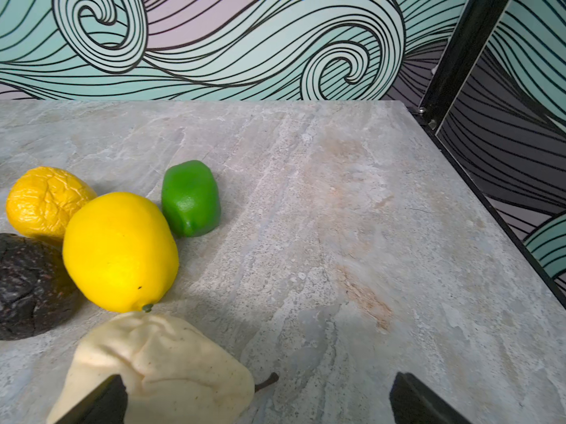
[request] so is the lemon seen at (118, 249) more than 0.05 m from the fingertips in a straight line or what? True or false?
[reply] true
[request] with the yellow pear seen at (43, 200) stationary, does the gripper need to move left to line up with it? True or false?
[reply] true
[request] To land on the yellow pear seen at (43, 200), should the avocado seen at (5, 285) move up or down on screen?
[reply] up
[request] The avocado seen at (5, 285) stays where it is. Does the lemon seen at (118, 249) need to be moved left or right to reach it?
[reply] left
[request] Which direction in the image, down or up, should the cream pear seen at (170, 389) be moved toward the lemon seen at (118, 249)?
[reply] up
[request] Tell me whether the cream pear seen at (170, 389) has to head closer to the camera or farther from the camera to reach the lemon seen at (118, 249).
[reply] farther
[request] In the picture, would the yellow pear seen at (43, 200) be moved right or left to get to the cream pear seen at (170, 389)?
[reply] right
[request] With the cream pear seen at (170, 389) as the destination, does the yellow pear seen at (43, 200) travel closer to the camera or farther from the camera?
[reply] closer
